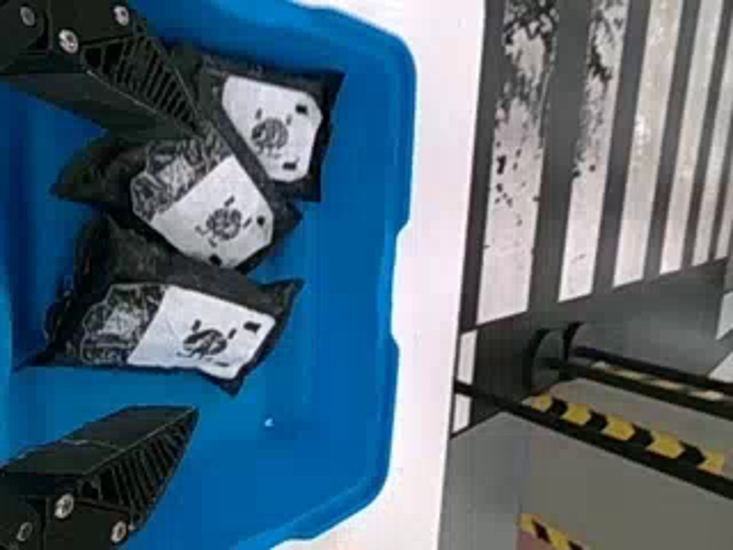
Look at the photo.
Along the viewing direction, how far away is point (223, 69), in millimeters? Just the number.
264
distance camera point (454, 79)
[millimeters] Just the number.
461
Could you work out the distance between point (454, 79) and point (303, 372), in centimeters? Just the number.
30.1
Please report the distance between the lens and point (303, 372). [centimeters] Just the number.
38.3
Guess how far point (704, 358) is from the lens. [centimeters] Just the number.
519.6
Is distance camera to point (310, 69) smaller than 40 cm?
yes
